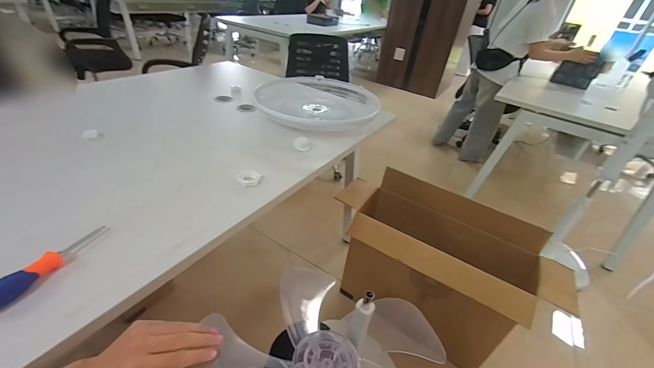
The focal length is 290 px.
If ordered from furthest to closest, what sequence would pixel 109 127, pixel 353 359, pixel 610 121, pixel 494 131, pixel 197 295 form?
pixel 494 131 > pixel 610 121 > pixel 197 295 > pixel 109 127 > pixel 353 359

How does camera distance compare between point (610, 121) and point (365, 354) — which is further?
point (610, 121)

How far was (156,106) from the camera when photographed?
132.0 centimetres

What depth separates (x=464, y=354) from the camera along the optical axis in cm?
110.2

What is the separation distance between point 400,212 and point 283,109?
2.121 ft

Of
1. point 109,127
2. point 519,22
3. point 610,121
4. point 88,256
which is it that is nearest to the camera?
point 88,256

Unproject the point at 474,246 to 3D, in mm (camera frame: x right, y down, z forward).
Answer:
(569, 244, 1133)

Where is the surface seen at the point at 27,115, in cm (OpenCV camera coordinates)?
(-96.7, -22.0, 94.4)

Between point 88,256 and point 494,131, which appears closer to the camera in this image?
point 88,256

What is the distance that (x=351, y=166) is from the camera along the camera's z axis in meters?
1.38

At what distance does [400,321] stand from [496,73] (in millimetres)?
2111

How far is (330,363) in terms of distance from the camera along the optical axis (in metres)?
0.39

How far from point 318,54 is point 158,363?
2.25m

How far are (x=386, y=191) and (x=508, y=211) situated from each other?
4.141 feet

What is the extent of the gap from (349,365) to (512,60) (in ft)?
8.25

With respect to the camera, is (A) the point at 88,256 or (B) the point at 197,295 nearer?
(A) the point at 88,256

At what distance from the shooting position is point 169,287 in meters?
1.29

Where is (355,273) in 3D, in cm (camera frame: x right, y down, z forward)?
(12.2, 37.9, 124.5)

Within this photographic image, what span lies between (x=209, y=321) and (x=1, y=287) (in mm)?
286

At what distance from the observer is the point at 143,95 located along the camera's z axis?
133.3cm

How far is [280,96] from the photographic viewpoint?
3.756ft

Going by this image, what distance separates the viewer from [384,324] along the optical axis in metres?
1.10

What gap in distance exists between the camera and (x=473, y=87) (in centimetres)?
255.4
